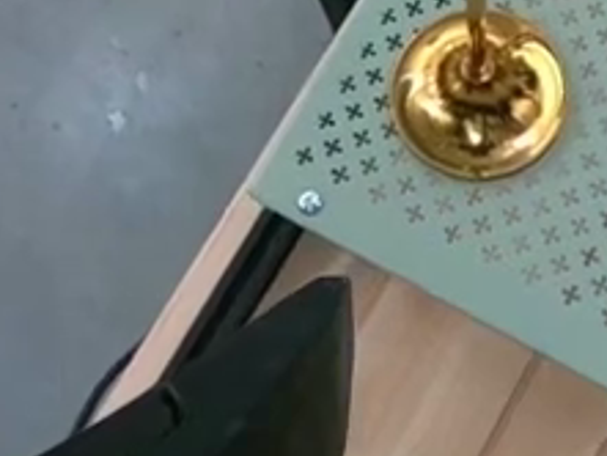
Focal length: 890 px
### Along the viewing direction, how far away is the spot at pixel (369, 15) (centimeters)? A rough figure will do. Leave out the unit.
35

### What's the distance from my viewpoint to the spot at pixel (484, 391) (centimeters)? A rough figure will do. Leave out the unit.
45

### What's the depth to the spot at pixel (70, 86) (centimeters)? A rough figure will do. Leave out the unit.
146

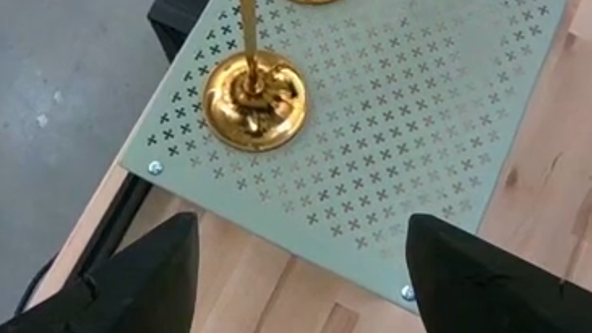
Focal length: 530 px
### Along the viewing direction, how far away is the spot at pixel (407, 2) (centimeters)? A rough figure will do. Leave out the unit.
36

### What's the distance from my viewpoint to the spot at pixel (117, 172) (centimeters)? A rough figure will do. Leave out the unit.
45

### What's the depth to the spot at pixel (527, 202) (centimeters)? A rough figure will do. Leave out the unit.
47

